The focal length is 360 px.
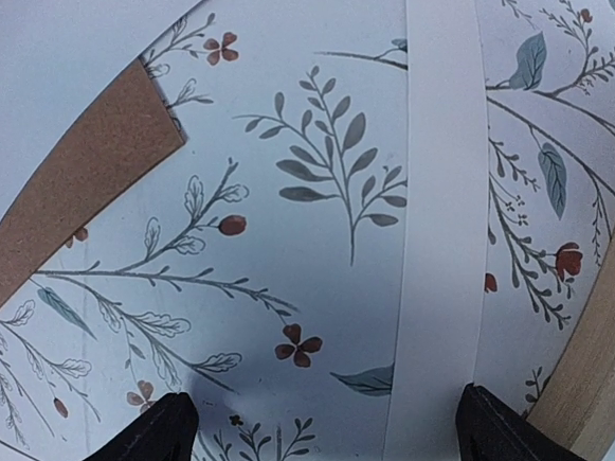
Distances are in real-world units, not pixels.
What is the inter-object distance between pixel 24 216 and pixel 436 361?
14.7 cm

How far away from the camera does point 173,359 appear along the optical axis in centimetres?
10.0

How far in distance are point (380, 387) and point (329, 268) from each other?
3.8 centimetres

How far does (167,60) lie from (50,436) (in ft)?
0.485

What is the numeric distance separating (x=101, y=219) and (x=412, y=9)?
0.394 feet

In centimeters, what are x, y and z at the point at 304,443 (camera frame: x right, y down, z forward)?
(-0.1, 6.4, 9.7)

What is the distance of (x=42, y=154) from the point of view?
0.341 feet

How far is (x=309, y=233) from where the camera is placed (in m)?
0.098

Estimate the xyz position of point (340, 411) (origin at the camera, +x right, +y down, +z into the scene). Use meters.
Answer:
(0.009, 0.053, 0.096)

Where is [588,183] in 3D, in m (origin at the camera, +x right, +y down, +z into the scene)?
(0.092, -0.015, 0.093)

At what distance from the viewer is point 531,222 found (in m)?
0.094

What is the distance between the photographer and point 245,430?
98 mm

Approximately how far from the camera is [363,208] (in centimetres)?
9.7

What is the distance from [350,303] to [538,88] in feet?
0.300

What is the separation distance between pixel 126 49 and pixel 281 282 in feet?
0.309

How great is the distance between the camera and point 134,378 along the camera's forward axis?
10.0 cm

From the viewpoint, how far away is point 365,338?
96 millimetres

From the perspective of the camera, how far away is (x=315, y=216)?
9.8 centimetres
